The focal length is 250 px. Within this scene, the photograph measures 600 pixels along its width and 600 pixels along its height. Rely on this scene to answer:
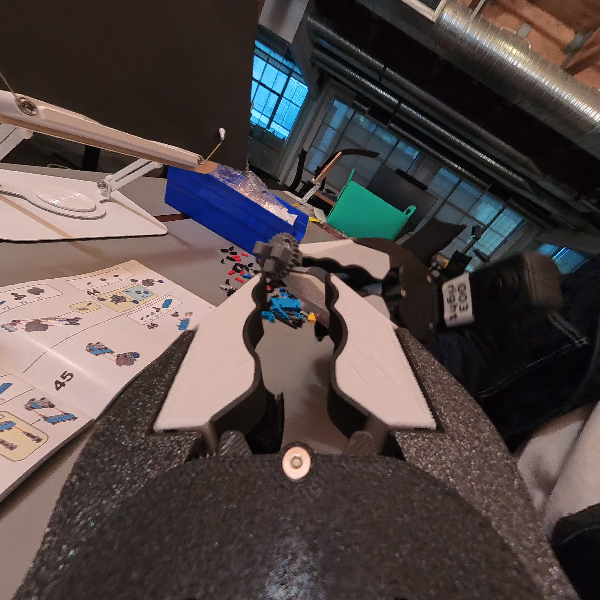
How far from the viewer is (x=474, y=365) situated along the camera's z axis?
1.173 feet

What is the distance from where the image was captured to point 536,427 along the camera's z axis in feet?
0.982

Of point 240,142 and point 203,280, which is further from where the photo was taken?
point 240,142

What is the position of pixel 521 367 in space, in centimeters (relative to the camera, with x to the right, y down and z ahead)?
(27.7, 8.5, 31.5)

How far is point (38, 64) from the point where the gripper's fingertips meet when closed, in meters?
0.285

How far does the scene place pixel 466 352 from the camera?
365mm

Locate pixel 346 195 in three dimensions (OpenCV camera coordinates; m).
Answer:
(0.260, -0.579, 1.399)

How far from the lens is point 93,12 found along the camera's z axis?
230mm

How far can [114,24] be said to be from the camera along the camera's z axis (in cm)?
24.6

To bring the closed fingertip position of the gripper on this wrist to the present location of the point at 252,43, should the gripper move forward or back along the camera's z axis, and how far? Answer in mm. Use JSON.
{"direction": "forward", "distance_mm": 277}

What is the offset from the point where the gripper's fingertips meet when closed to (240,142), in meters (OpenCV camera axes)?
(-0.110, -0.277, 0.311)

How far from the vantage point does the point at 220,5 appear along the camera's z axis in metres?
0.354

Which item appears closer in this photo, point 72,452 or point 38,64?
point 72,452

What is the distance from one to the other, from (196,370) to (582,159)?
6.287m

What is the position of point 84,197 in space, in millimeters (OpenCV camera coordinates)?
(-317, -151, 371)

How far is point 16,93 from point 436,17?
3.728m

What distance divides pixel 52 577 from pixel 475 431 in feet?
0.283

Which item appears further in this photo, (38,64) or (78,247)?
(78,247)

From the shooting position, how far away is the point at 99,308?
0.235 metres

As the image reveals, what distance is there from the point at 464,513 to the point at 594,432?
33.1 cm

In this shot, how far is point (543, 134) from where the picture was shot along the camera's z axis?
3880 mm

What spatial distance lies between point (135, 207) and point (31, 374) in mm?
361

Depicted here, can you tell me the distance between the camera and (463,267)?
148.47 inches

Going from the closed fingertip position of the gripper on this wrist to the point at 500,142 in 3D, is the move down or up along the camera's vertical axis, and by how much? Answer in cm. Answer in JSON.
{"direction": "up", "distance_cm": 264.4}

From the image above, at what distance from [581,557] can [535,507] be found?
0.062 m

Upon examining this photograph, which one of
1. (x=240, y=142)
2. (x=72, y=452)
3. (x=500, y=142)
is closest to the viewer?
(x=72, y=452)

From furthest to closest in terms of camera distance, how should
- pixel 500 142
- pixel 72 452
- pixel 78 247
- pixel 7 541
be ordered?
pixel 500 142
pixel 78 247
pixel 72 452
pixel 7 541
